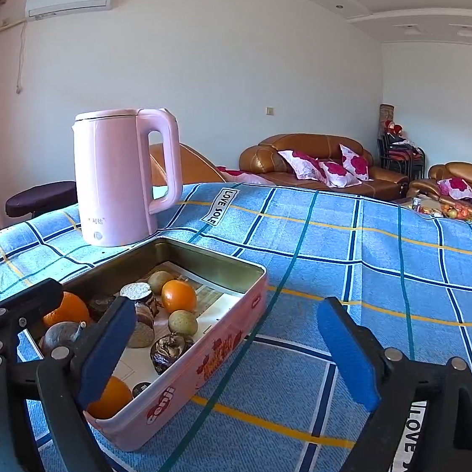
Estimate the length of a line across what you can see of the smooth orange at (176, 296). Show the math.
True size ≈ 3.4 cm
Edges: (161, 297), (196, 295)
Size in pixels = √((196 − 161)² + (297 − 295)²) = 35 px
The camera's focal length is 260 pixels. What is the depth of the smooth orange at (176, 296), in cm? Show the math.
Depth = focal length × true size / size in pixels = 260 × 3.4 / 35 = 25.3 cm
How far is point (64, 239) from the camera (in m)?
0.399
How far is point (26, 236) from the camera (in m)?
0.358
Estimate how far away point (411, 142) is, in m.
3.176
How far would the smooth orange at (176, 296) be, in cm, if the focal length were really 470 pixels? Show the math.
Depth = focal length × true size / size in pixels = 470 × 3.4 / 35 = 45.7 cm
